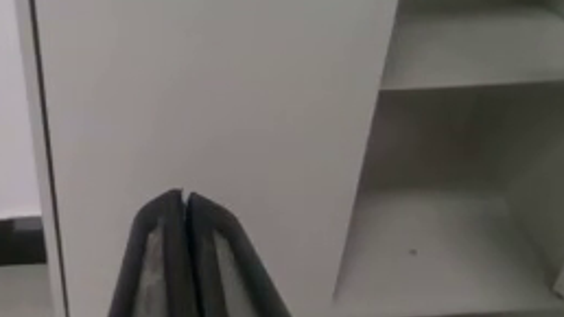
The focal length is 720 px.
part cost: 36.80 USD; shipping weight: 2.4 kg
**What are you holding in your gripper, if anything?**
Nothing that can be seen

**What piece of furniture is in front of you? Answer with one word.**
Cabinet

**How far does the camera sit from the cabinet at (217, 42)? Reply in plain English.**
Maybe 45.0 cm.

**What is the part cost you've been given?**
The part cost is 36.80 USD.

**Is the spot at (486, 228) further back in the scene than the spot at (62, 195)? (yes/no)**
Yes.

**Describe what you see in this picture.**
A closed, dark two-fingered gripper points toward a plain pale panel, with open, empty-looking shelves to the right.

